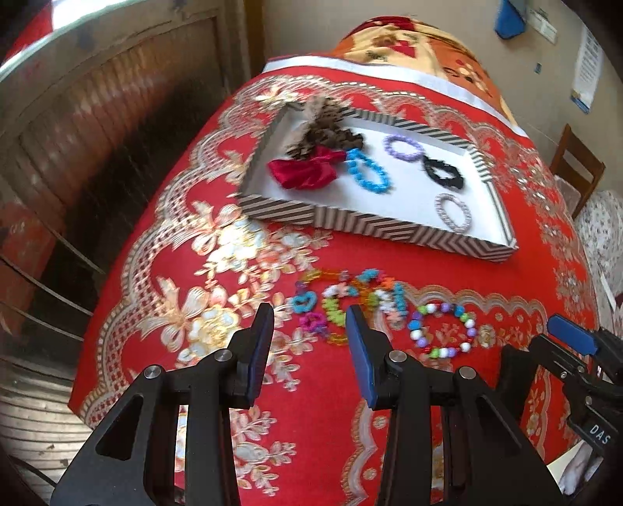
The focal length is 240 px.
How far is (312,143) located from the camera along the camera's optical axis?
294 mm

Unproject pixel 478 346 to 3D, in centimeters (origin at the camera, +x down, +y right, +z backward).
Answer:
(9.5, 17.6, -18.9)

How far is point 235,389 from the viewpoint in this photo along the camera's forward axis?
67mm

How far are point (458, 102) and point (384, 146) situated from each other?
303mm

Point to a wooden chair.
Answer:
(576, 164)

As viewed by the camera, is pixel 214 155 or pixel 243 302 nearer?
pixel 243 302

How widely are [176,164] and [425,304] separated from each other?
375 millimetres

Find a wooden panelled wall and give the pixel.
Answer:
[97, 129]

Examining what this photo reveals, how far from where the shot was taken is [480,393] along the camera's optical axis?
54 millimetres

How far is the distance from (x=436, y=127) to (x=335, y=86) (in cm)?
21.9

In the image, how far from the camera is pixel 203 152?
31.8 centimetres

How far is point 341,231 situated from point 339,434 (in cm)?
19.7

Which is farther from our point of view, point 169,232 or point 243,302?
point 169,232

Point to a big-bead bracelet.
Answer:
(444, 331)

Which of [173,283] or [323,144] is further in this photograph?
[323,144]

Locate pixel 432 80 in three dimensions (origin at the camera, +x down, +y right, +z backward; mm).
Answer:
(-399, 283, -386)

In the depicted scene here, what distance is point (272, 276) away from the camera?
22.4 centimetres

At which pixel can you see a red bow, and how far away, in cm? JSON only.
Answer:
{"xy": [304, 173], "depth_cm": 25.2}

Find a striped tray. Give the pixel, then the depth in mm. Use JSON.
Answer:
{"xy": [370, 225], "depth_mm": 227}

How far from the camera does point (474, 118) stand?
15.12 inches

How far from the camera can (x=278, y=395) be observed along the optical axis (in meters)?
0.172

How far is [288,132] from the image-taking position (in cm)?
33.5
